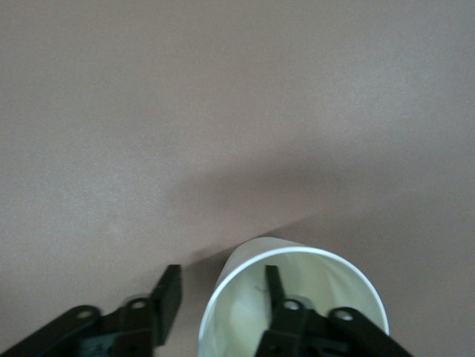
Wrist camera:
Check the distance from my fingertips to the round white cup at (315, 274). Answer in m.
0.059 meters in a straight line.
